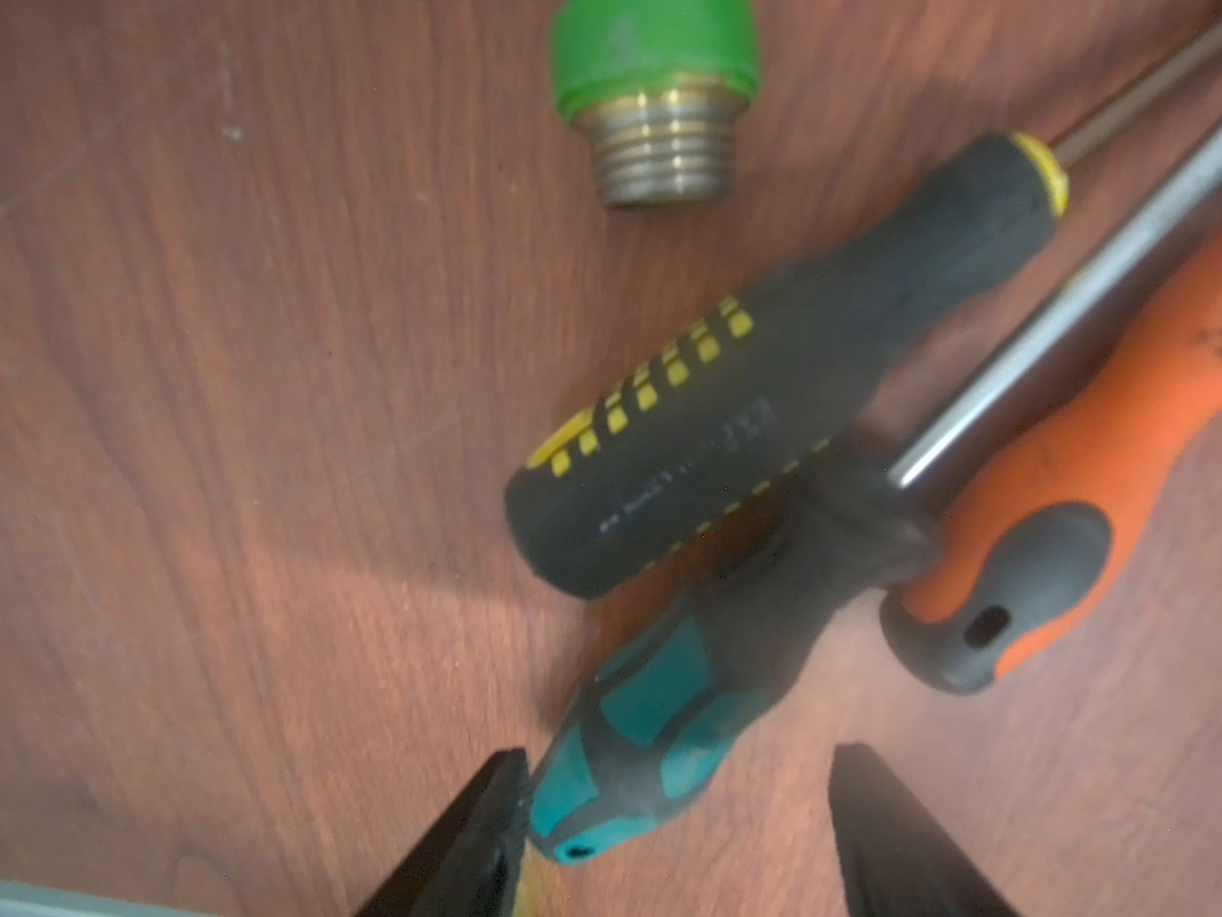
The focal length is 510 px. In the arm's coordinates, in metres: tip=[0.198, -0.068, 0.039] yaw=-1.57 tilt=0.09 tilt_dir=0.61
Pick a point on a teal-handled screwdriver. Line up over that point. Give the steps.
Teal-handled screwdriver: pixel (661, 706)
Where the gripper would land: (687, 754)
Gap right in the image ≈ -0.005 m
Gap up in the image ≈ 0.008 m
Image right, in the arm's axes = (cos(yaw), sin(yaw)) = (cos(-1.57), sin(-1.57)) = (0.001, -1.000)
Image up, in the arm's axes = (-sin(yaw), cos(yaw)) = (1.000, 0.001)
Move = gap right × image right + gap up × image up = -0.005 × (0.001, -1.000) + 0.008 × (1.000, 0.001) = (0.008, 0.005) m
New position = tip + move = (0.198, -0.068) + (0.008, 0.005) = (0.206, -0.063) m
Length of the move = √(0.008² + 0.005²) = 0.009 m
Lined up before moving (within 0.02 m)? 0.009 < 0.02, so yes
